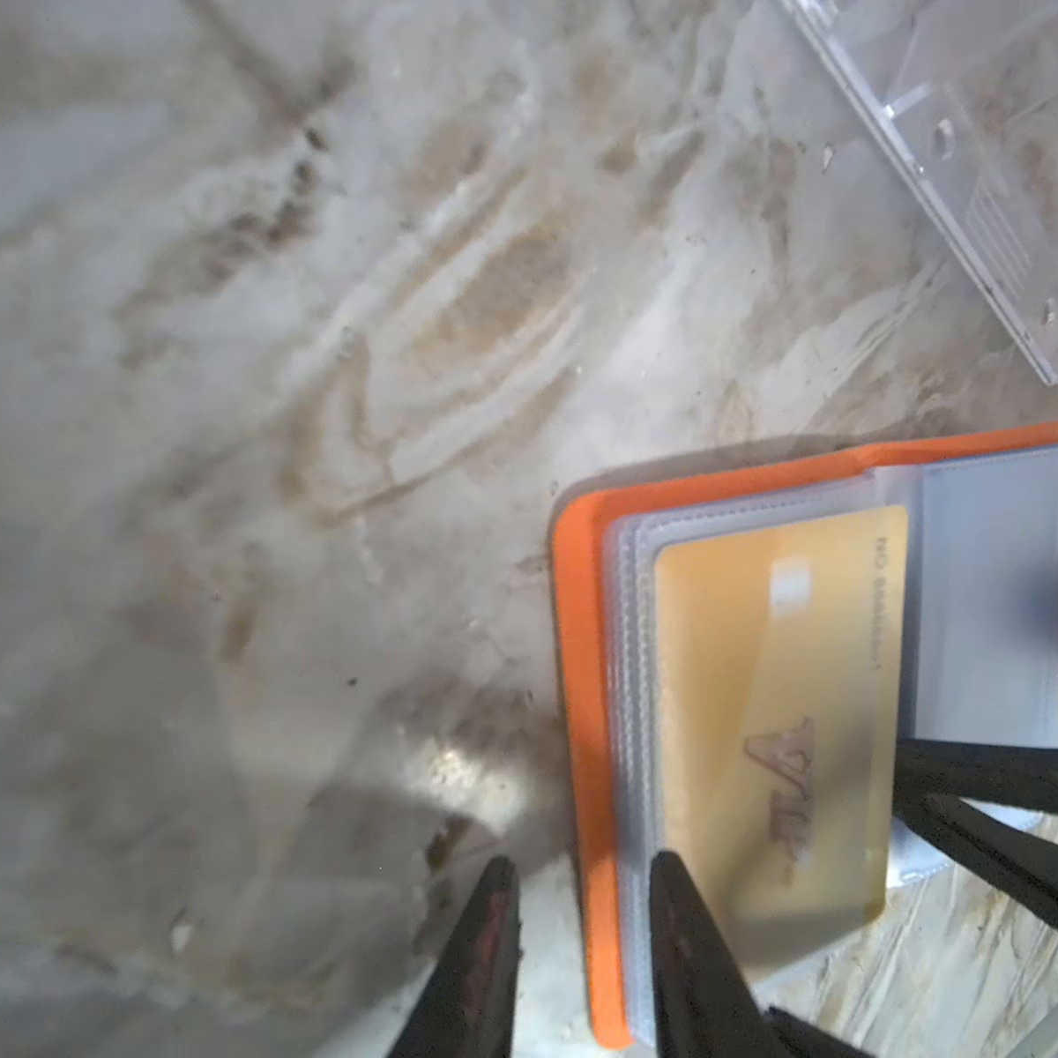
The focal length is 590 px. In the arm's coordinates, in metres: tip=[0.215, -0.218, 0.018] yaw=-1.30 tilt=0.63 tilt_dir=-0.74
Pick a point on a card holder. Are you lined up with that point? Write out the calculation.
Card holder: at (586, 733)
Going straight down, the gripper lands at: (547, 864)
Offset right in the picture ≈ 0.005 m
Offset up in the picture ≈ 0.022 m
Picture right, in the arm's axes = (cos(yaw), sin(yaw)) = (cos(-1.30), sin(-1.30)) = (0.267, -0.964)
Picture up, in the arm's axes = (-sin(yaw), cos(yaw)) = (0.964, 0.267)
Move = offset right × picture right + offset up × picture up = 0.005 × (0.267, -0.964) + 0.022 × (0.964, 0.267) = (0.023, 0.001) m
Goal = tip + move = (0.215, -0.218) + (0.023, 0.001) = (0.238, -0.217) m
Length of the move = √(0.023² + 0.001²) = 0.023 m
Lined up (within 0.02 m)? 0.023 ≥ 0.02, so no
